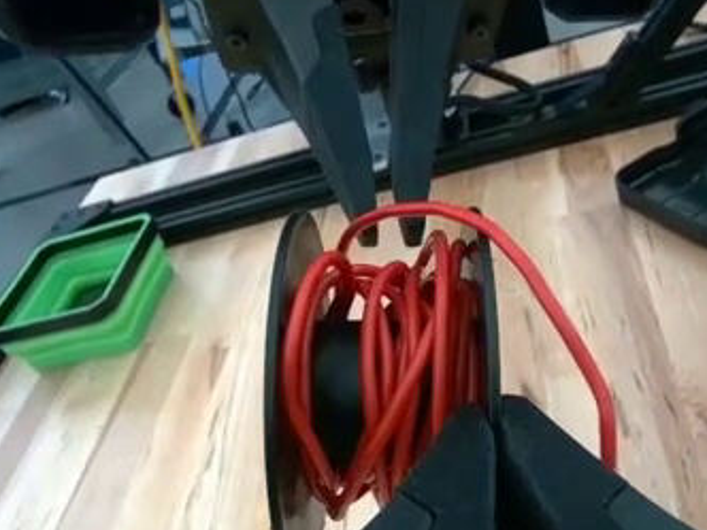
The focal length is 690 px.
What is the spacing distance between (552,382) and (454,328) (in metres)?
0.262

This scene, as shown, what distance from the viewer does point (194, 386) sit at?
1.545 feet

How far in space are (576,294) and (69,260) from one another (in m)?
0.429

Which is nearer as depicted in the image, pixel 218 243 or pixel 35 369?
pixel 35 369

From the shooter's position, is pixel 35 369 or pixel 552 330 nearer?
pixel 552 330

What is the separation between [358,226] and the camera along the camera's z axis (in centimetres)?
14.6

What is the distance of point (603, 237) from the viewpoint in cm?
42.6

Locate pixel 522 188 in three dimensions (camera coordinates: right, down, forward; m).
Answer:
(0.125, -0.056, 0.504)

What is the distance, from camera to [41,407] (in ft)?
1.706

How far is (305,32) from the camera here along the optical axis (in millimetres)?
159

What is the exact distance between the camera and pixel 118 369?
522 millimetres

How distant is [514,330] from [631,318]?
66 millimetres

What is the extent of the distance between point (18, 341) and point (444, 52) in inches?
18.39

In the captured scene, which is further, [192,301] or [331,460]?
[192,301]

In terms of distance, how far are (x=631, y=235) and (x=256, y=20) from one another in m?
0.313

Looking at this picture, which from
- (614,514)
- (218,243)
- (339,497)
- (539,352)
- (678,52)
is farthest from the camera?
(218,243)

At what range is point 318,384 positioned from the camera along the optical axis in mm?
120

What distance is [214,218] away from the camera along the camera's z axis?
24.47 inches

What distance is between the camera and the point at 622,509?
6.4 centimetres

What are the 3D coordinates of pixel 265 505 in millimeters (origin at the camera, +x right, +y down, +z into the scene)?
(-46, 128, 366)

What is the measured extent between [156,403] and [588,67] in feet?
1.463

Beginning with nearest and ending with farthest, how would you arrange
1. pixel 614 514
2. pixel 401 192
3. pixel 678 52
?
pixel 614 514, pixel 401 192, pixel 678 52

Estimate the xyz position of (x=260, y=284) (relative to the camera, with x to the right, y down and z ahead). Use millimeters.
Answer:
(-69, 15, 538)
